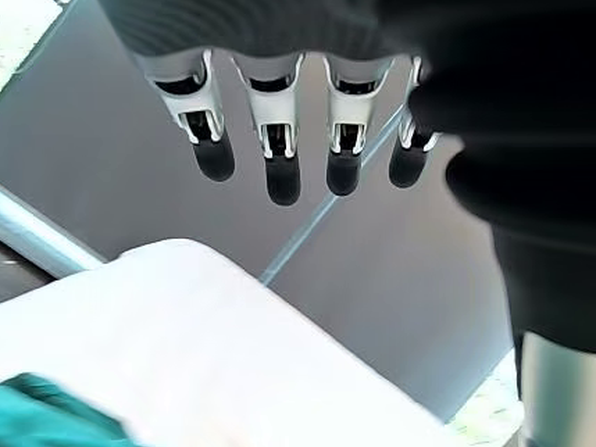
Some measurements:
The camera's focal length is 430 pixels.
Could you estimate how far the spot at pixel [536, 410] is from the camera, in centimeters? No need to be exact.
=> around 8 centimeters
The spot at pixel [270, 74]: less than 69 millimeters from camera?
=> nope
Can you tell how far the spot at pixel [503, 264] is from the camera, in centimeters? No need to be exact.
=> around 7 centimeters
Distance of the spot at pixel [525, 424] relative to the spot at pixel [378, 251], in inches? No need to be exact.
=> around 54 inches
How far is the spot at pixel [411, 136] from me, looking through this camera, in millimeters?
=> around 167 millimeters
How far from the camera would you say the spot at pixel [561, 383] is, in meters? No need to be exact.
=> around 0.07 meters
